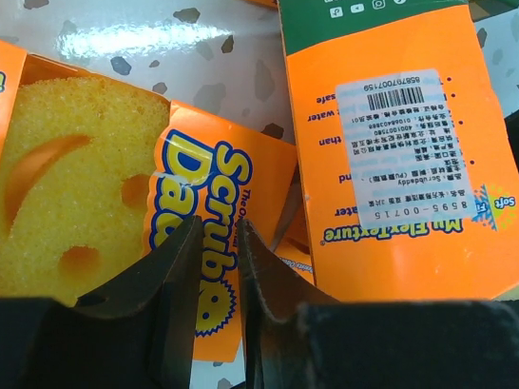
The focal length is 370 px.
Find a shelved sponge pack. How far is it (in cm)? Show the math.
Position in the image: (417, 208)
Opposite edges: (298, 148), (503, 120)
Apparent span = sqrt((503 - 298)**2 + (148 - 120)**2) = 207 px
Actual span ~ 6.6 cm
Depth = focal length * actual span / apparent span = 370 * 6.6 / 207 = 11.8 cm
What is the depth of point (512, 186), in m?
0.113
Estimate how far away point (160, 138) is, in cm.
14.0
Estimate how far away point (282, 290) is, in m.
0.078
